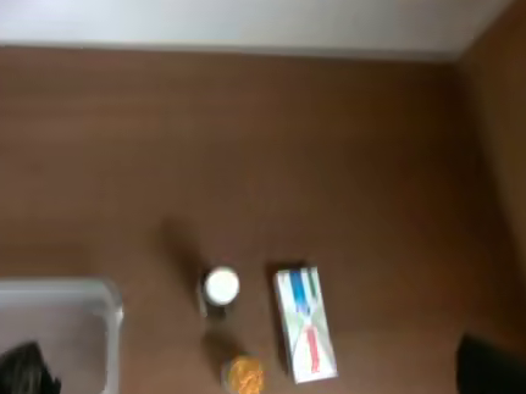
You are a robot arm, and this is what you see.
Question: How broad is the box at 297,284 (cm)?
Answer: 5.2 cm

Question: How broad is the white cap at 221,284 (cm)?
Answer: 3.1 cm

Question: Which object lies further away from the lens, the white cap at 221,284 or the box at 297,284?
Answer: the box

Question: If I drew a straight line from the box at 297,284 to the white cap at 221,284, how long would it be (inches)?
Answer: 5.1 in

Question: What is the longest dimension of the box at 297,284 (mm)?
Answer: 123 mm

